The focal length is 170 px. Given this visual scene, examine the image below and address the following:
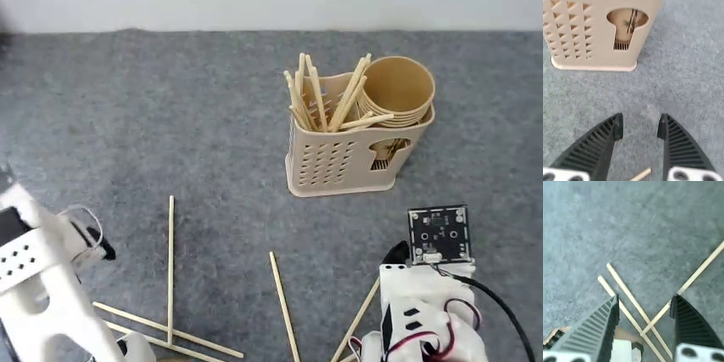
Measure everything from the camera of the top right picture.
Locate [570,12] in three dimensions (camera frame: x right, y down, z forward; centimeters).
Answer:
(-6.5, -8.1, 18.0)

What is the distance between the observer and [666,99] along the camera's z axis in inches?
11.92

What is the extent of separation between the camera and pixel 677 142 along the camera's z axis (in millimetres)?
99

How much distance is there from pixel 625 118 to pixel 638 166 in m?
0.073

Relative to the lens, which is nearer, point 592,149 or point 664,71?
point 592,149

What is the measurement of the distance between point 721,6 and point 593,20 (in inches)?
16.70

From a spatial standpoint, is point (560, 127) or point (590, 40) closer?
point (590, 40)

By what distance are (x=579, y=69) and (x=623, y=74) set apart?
0.076 m

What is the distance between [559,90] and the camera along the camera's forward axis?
271mm

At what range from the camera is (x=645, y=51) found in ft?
1.115

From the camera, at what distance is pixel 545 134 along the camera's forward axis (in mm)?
240

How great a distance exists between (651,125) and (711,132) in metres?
0.109

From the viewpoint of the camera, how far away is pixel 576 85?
0.280m

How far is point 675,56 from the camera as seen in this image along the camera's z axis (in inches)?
13.81

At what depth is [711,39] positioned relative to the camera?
0.396 m

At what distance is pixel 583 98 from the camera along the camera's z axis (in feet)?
0.896

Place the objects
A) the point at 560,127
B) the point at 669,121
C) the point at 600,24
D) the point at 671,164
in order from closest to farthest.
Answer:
the point at 671,164
the point at 669,121
the point at 600,24
the point at 560,127

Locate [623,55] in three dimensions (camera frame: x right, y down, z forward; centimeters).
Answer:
(-1.5, -5.5, 26.7)

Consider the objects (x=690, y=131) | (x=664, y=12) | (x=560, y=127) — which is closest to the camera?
(x=560, y=127)

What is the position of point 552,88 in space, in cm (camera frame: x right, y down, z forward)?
(-12.7, -0.3, 27.0)

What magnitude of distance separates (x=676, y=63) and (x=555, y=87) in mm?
228

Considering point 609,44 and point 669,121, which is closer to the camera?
point 669,121

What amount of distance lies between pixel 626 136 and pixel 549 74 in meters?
0.159
